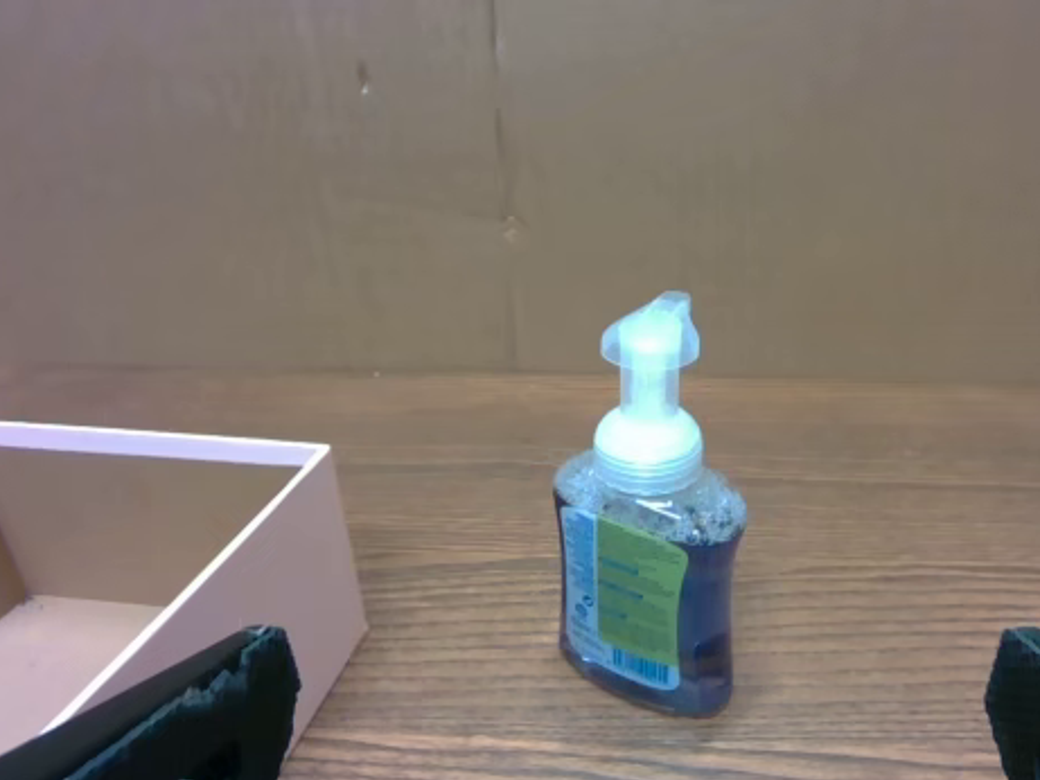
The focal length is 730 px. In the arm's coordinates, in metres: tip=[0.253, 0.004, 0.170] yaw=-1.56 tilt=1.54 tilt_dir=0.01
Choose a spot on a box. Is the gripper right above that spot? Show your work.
Box: at (120, 542)
Going straight down, the gripper lands: below the image
Offset right in the image ≈ -0.245 m
Offset up in the image ≈ 0.211 m
Image right, in the arm's axes = (cos(yaw), sin(yaw)) = (cos(-1.56), sin(-1.56)) = (0.011, -1.000)
Image up, in the arm's axes = (-sin(yaw), cos(yaw)) = (1.000, 0.011)
Move = offset right · image right + offset up · image up = -0.245 · (0.011, -1.000) + 0.211 · (1.000, 0.011) = (0.208, 0.247) m
New position = tip + move = (0.253, 0.004) + (0.208, 0.247) = (0.461, 0.251) m
Distance to move = √(0.208² + 0.247²) = 0.323 m
Lined up (within 0.02 m)? 0.323 ≥ 0.02, so no
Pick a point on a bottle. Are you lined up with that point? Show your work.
Bottle: at (650, 510)
Going straight down, the gripper lands: below the image
Offset right in the image ≈ 0.007 m
Offset up in the image ≈ 0.160 m
Image right, in the arm's axes = (cos(yaw), sin(yaw)) = (cos(-1.56), sin(-1.56)) = (0.011, -1.000)
Image up, in the arm's axes = (-sin(yaw), cos(yaw)) = (1.000, 0.011)
Move = offset right · image right + offset up · image up = 0.007 · (0.011, -1.000) + 0.160 · (1.000, 0.011) = (0.160, -0.005) m
New position = tip + move = (0.253, 0.004) + (0.160, -0.005) = (0.413, -0.001) m
Distance to move = √(0.160² + (-0.005)²) = 0.160 m
Lined up (within 0.02 m)? 0.160 ≥ 0.02, so no
